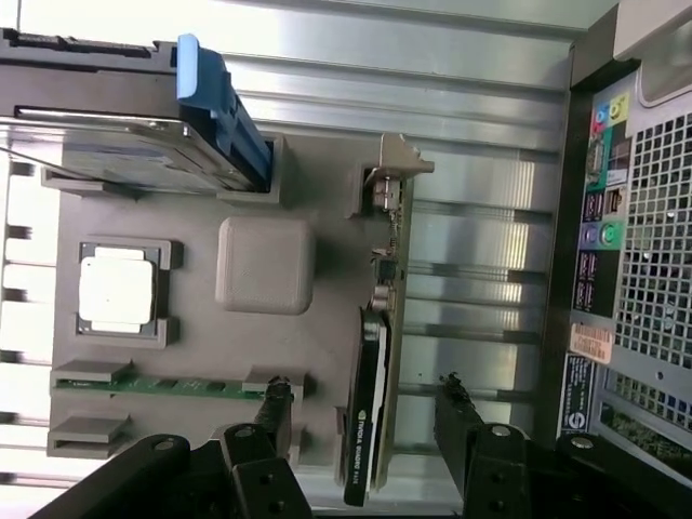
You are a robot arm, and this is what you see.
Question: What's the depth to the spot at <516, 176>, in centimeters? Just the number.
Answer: 27.5

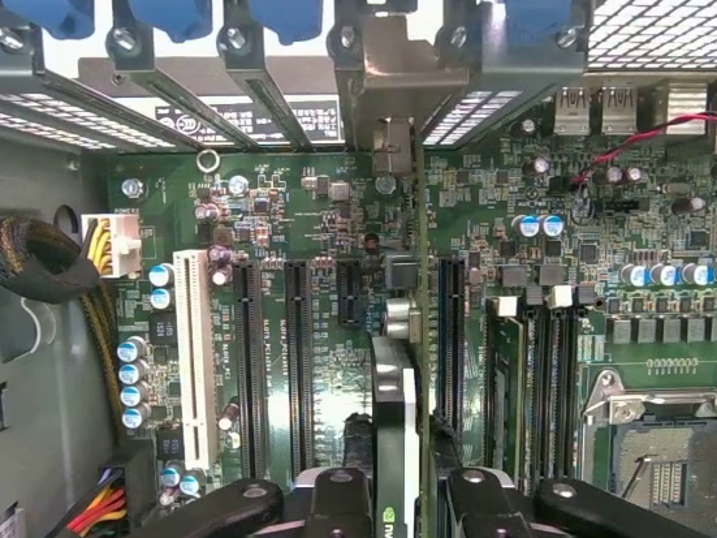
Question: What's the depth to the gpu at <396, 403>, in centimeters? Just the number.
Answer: 11.5

